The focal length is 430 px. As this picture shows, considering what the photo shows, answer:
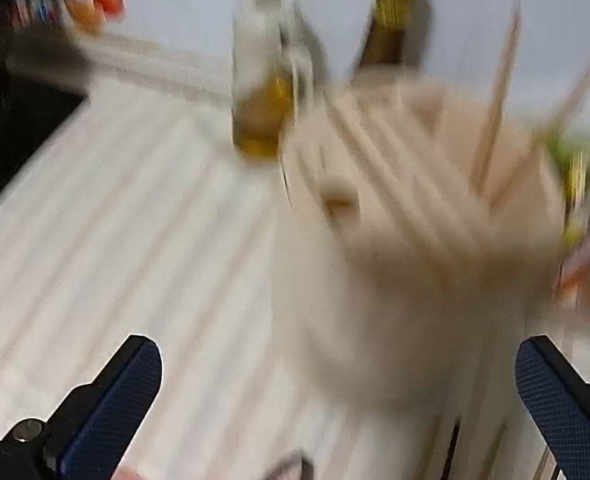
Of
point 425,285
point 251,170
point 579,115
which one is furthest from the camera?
point 251,170

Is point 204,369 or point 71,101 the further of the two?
point 71,101

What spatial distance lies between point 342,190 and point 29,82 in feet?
1.844

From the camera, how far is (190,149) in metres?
0.446

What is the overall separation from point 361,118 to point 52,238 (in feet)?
1.096

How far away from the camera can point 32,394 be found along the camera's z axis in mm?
303

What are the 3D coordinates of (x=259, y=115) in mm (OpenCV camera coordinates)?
(-34, -116, 388)

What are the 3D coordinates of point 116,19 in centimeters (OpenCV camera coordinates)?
(-23.5, -27.4, 46.0)

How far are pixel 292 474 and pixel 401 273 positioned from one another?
211mm

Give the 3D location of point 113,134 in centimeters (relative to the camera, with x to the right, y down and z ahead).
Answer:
(-21.5, -11.9, 45.7)

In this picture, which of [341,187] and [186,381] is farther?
[186,381]

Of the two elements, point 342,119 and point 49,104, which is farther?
point 49,104

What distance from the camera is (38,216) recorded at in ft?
1.294

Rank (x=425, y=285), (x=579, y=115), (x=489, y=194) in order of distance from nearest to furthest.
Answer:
(x=425, y=285) < (x=489, y=194) < (x=579, y=115)

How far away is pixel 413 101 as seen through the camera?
8.66 inches

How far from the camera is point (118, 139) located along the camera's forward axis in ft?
1.487

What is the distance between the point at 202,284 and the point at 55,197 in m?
0.200

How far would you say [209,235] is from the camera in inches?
15.42

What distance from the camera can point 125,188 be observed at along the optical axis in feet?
1.366

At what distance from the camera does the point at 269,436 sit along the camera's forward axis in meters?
0.303

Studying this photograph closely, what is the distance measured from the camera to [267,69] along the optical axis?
1.128 ft

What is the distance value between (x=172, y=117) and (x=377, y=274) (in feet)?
1.276

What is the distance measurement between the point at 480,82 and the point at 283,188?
0.262 m
